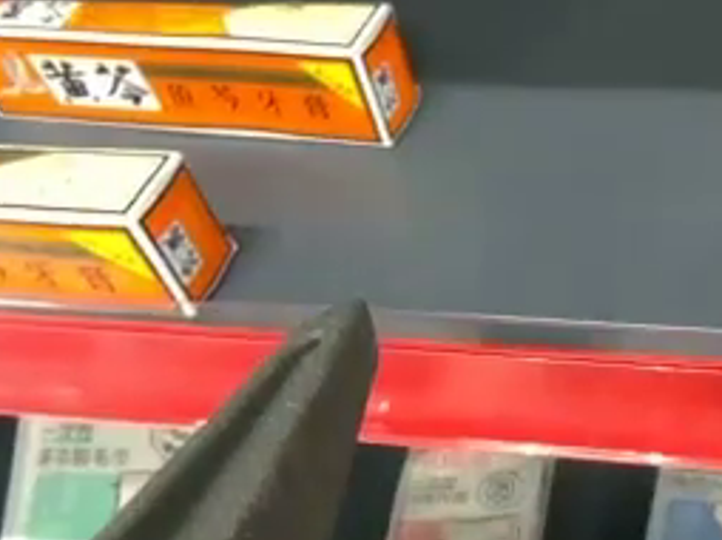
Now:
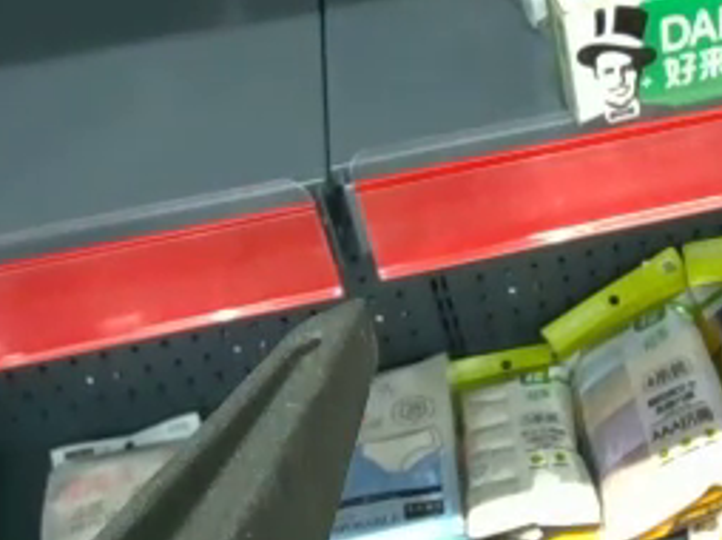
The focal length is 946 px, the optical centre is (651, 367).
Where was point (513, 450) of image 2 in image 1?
out of view
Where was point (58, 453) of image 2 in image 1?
hidden
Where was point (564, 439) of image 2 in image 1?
out of view
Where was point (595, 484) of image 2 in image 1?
out of view
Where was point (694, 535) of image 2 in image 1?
out of view
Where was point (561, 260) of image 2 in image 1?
out of view
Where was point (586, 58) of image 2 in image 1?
out of view
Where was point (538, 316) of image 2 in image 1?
out of view
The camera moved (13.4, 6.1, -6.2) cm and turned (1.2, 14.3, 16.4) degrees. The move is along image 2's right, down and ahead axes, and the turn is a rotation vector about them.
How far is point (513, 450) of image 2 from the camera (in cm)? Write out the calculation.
Same point in image 1: out of view, so can't triangulate
Estimated depth ≈ 73.8 cm
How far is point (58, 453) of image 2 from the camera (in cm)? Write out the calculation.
Same point in image 1: hidden, so can't triangulate
Estimated depth ≈ 77.6 cm
